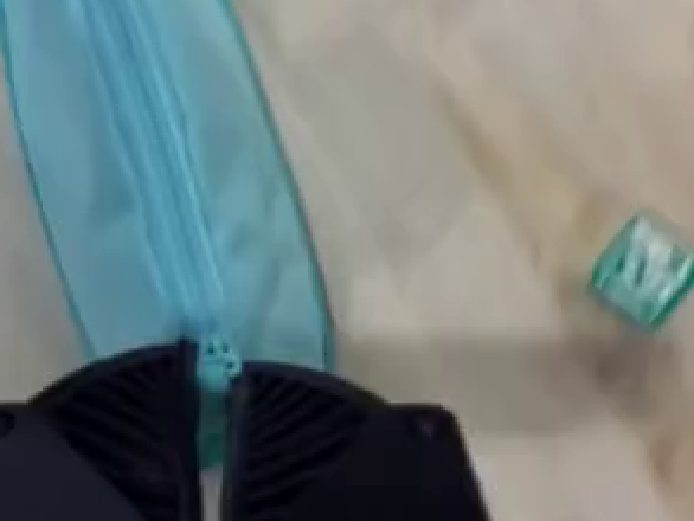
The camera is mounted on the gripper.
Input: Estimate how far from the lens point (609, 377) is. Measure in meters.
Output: 0.339
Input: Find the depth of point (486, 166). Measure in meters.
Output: 0.336
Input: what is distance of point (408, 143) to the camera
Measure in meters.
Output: 0.334
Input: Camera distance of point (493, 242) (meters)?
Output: 0.336
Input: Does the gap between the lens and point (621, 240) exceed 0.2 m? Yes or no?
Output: Yes
